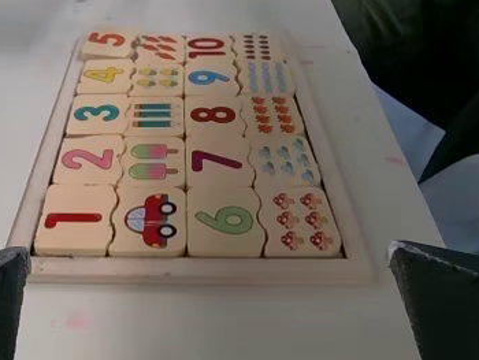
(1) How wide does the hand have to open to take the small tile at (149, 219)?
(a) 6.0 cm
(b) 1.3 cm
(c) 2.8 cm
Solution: (c)
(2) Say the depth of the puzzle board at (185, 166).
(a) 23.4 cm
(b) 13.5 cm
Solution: (a)
